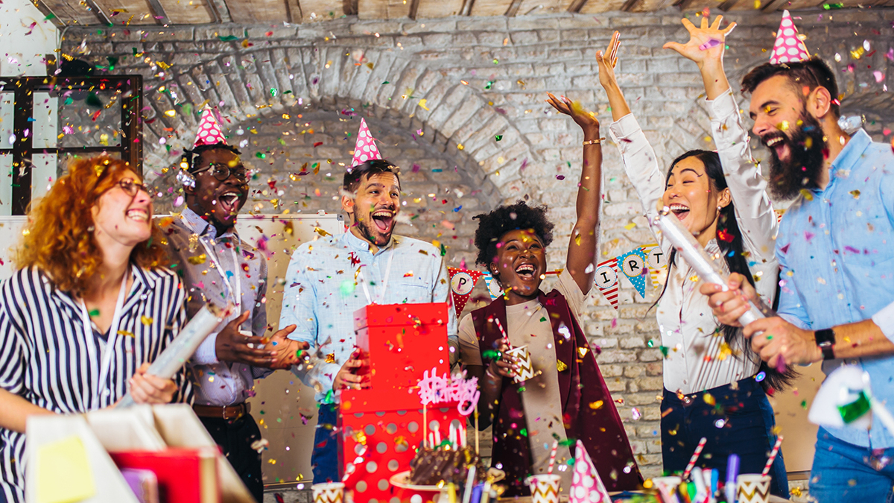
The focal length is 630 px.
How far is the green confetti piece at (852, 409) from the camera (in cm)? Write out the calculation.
Opposite edges: (841, 416), (868, 398)
Real size ≈ 6.2 cm
Size in pixels = √((868 - 841)² + (416 - 398)²) = 32 px
Distance from the camera = focal length · real size / size in pixels = 630 · 6.2 / 32 = 122.1 cm
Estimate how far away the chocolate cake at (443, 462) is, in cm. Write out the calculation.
Opposite edges: (409, 472), (485, 469)
Real size ≈ 16.9 cm
Size in pixels = √((485 - 409)² + (472 - 469)²) = 76 px
Distance from the camera = focal length · real size / size in pixels = 630 · 16.9 / 76 = 140.1 cm
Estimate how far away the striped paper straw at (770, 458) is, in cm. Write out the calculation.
Opposite edges: (781, 435), (763, 476)
Real size ≈ 9.4 cm
Size in pixels = √((781 - 763)² + (476 - 435)²) = 45 px
Distance from the camera = focal length · real size / size in pixels = 630 · 9.4 / 45 = 131.6 cm
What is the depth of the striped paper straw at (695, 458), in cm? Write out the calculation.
Opposite edges: (705, 437), (682, 480)
Real size ≈ 10.2 cm
Size in pixels = √((705 - 682)² + (480 - 437)²) = 49 px
Distance from the camera = focal length · real size / size in pixels = 630 · 10.2 / 49 = 131.1 cm
